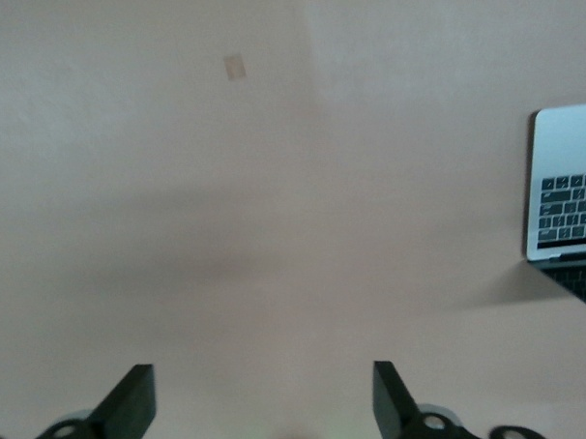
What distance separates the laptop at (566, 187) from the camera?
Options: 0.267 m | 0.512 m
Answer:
0.512 m
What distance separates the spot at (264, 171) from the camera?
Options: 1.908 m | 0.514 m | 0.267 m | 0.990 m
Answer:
0.514 m
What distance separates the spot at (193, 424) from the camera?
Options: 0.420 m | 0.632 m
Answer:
0.632 m
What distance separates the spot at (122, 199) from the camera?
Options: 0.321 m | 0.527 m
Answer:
0.527 m
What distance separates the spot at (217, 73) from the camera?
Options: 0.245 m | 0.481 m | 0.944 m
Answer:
0.481 m
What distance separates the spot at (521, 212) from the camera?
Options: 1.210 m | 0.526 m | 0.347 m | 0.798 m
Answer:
0.526 m
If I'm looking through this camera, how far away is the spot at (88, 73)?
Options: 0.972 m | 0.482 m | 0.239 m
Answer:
0.482 m
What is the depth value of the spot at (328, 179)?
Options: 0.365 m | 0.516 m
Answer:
0.516 m
